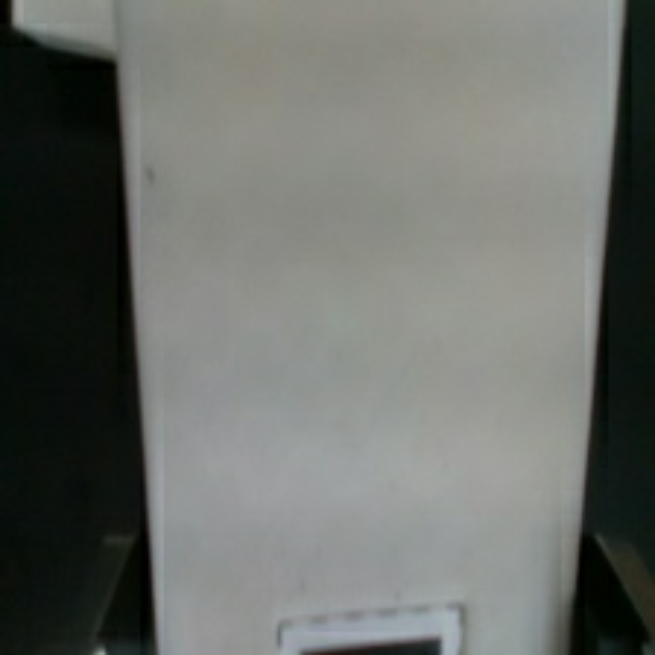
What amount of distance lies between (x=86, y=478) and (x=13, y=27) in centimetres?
11.6

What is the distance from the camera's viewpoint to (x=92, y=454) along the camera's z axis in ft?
0.72

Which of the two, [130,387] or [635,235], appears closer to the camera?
[130,387]

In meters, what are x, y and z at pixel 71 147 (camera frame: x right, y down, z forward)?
(-0.114, -0.043, 0.204)

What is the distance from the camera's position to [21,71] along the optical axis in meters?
0.20

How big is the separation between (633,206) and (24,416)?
0.32m

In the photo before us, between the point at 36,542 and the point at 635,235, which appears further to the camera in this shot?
the point at 635,235

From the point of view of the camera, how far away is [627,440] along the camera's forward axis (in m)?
0.28

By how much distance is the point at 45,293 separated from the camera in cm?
20.8

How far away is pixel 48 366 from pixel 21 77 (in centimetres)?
7.2

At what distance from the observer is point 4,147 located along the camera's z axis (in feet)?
0.65

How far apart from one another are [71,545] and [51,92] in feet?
0.39

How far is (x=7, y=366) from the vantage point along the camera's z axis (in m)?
0.21

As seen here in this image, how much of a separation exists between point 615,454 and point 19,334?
323mm

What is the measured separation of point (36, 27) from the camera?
19.5 centimetres

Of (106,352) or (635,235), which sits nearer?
(106,352)

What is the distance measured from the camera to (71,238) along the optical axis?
20.8 cm

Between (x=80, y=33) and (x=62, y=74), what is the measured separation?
0.49 inches

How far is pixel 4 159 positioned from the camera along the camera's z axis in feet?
0.65

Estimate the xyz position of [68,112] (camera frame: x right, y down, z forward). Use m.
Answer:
(-0.115, -0.051, 0.202)

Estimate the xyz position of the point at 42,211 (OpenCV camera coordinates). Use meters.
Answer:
(-0.128, -0.027, 0.204)
